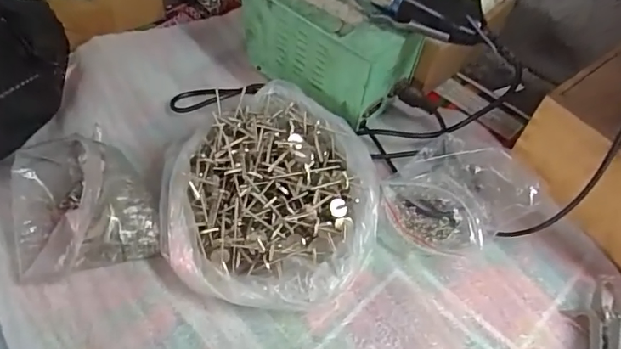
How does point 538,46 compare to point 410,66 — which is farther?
point 538,46

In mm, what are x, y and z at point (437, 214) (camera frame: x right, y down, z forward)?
(108, 34, 427)

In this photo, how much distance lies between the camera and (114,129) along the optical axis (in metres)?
0.459

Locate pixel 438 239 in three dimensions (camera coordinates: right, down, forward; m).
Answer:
(0.106, 0.053, 0.416)

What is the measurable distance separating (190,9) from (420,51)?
0.899 feet

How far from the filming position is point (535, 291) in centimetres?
39.9

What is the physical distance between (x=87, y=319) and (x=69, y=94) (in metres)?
0.224

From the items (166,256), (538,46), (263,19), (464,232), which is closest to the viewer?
(166,256)

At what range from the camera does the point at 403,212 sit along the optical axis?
427 millimetres

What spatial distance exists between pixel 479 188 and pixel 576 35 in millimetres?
212

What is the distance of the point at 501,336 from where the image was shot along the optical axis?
1.232 feet

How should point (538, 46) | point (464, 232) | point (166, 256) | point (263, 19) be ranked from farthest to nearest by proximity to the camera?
point (538, 46) > point (263, 19) > point (464, 232) > point (166, 256)

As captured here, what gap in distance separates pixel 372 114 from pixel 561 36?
221 millimetres

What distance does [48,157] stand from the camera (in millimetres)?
398

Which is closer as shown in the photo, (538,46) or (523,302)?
(523,302)

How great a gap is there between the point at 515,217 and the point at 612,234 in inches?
2.81

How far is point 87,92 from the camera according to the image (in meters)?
0.475

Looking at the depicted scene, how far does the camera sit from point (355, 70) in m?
0.422

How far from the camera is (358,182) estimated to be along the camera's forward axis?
1.325ft

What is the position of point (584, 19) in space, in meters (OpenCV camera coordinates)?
(0.272, -0.153, 0.508)

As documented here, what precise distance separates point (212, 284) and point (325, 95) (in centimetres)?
20.9

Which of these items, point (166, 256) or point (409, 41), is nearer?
point (166, 256)

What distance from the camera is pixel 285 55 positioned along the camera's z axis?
0.482m
